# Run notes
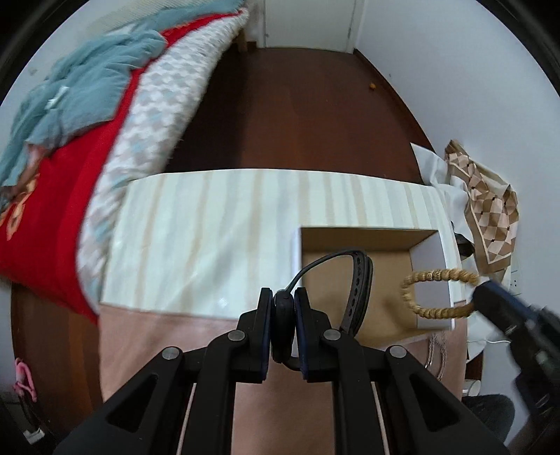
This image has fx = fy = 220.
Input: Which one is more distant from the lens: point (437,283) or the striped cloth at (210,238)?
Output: The striped cloth at (210,238)
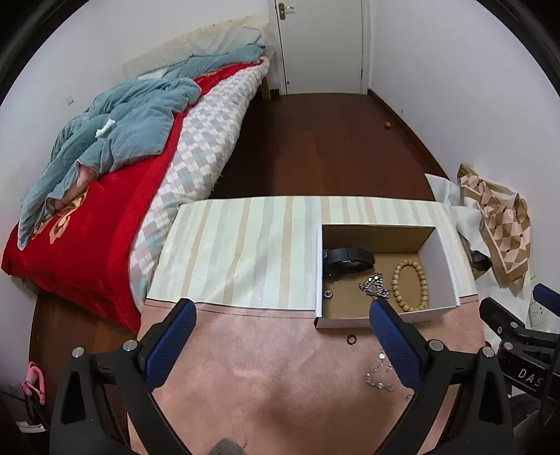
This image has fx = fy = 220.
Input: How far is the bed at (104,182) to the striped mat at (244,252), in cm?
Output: 48.9 centimetres
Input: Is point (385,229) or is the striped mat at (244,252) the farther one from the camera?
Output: The striped mat at (244,252)
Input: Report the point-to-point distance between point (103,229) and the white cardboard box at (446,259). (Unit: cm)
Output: 58.1 centimetres
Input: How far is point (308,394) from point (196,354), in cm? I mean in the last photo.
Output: 15.8 centimetres
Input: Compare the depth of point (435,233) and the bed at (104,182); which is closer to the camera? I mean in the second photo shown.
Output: Point (435,233)
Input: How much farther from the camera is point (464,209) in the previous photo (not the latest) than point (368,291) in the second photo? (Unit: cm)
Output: 29.7 centimetres
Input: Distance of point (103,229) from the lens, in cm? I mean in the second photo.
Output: 32.2 centimetres
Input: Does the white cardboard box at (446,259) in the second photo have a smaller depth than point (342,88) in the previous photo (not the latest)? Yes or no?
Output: Yes
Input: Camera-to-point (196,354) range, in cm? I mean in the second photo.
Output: 24.5 centimetres
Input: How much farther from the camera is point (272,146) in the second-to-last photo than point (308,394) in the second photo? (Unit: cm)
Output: 67.2 centimetres
